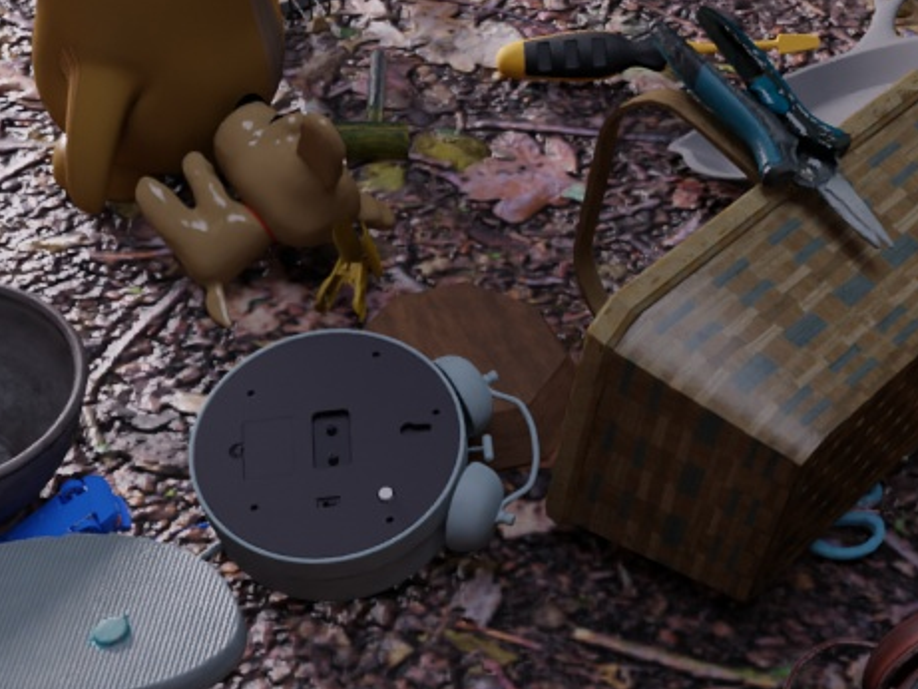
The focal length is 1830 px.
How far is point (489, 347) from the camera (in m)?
0.892
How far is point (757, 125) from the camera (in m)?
0.785
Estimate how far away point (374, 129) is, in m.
1.067
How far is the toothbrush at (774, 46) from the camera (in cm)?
111.1
